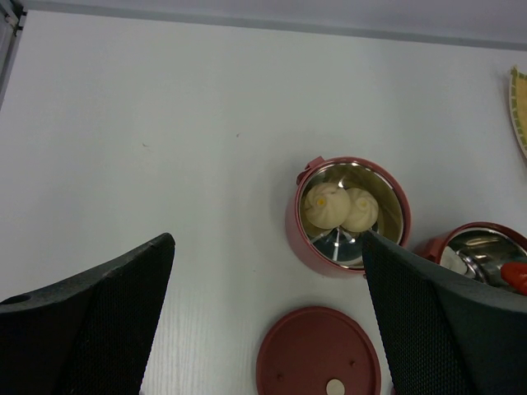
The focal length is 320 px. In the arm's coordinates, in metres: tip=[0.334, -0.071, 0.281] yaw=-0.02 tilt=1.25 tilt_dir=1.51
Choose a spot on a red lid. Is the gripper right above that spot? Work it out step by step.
Red lid: pixel (315, 349)
Going straight down, the gripper lands at: (241, 291)
Gap right in the picture ≈ 0.090 m
Gap up in the picture ≈ -0.066 m
Picture right, in the arm's axes = (cos(yaw), sin(yaw)) = (cos(-0.02), sin(-0.02)) = (1.000, -0.020)
Picture up, in the arm's axes = (-sin(yaw), cos(yaw)) = (0.020, 1.000)
Move = gap right × picture right + gap up × picture up = 0.090 × (1.000, -0.020) + (-0.066) × (0.020, 1.000) = (0.089, -0.068) m
New position = tip + move = (0.334, -0.071) + (0.089, -0.068) = (0.423, -0.139) m
Distance to move = √(0.089² + (-0.068)²) = 0.112 m
Lined up (within 0.02 m)? 0.112 ≥ 0.02, so no
